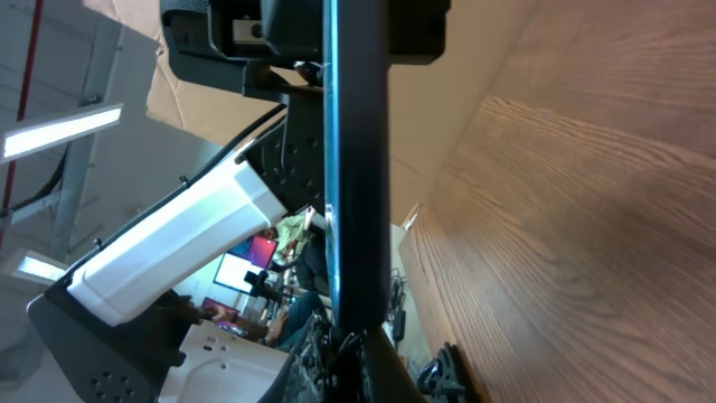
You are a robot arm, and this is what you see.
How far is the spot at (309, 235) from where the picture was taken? The depth is 3.495 m.
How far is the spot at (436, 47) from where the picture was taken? The depth is 0.151 m.
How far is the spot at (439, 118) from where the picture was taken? The depth is 0.840 m.
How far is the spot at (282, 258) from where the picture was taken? The depth is 2.894 m.
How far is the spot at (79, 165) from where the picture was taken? The depth is 3.066 m.
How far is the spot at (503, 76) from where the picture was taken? The depth is 0.772 m.
